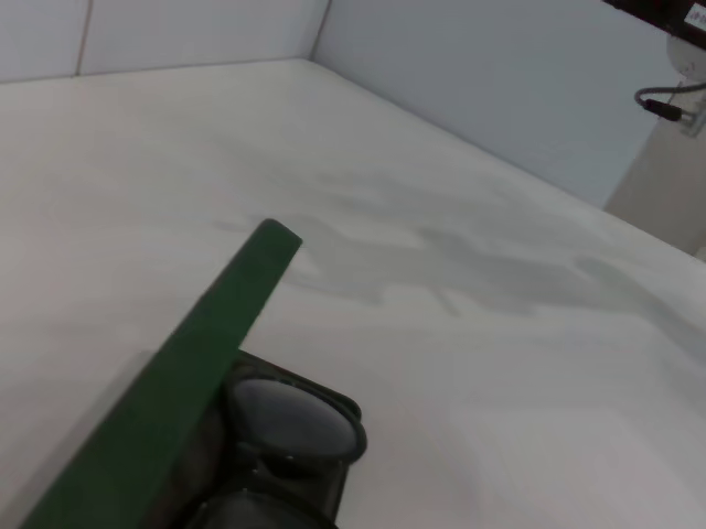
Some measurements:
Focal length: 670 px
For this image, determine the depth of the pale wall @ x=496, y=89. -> Depth: 73.5 centimeters.
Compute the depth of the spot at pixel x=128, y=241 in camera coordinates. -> The camera is 34.2 centimeters from the spot at pixel x=128, y=241.
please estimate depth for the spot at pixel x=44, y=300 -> 28.1 centimeters.
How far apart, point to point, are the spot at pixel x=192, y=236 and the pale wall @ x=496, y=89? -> ~47.6 centimeters
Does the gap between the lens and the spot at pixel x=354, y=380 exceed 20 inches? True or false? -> False.
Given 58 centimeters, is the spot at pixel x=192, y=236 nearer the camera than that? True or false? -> True.
